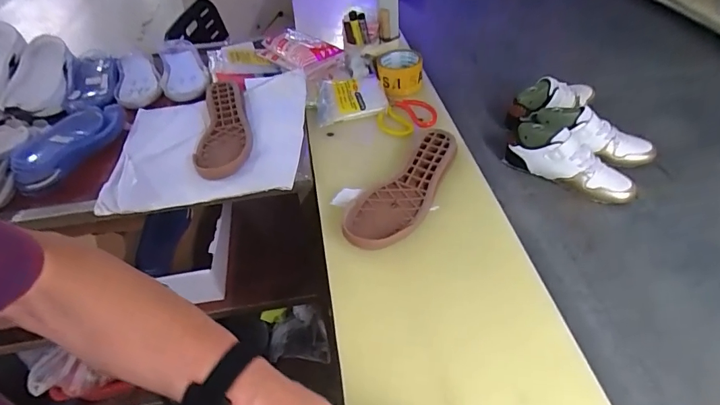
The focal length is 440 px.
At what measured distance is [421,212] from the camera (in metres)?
0.66

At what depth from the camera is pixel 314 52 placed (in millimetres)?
906

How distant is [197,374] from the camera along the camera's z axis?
12.80 inches

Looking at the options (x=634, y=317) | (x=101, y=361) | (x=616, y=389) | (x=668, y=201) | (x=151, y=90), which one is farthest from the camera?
(x=151, y=90)

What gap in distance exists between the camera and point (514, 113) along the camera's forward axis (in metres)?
0.86

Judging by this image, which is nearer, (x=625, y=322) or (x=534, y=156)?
(x=625, y=322)

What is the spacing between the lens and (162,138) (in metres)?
0.81

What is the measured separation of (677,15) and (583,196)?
0.81 m

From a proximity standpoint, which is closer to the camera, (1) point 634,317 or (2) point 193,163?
(1) point 634,317

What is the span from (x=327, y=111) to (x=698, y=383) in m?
0.67

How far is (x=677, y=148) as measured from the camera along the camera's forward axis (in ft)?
2.66

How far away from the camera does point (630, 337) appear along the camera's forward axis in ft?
1.84

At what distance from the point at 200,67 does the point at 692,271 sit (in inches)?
37.99

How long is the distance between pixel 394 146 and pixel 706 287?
0.49 m

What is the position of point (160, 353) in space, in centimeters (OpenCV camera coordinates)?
(-14.5, 11.0, 32.4)

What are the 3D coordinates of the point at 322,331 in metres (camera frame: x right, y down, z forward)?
(-0.098, 0.337, 1.161)

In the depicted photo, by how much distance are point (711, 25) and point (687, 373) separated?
91.9 cm

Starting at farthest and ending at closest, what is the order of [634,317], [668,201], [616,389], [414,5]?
[414,5], [668,201], [634,317], [616,389]

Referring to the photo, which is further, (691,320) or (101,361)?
(691,320)

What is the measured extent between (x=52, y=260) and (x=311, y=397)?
21.9 cm

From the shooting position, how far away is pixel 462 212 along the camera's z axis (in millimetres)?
654

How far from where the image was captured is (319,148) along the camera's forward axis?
2.656 feet

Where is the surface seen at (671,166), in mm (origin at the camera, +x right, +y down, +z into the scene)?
(539, -62, 769)
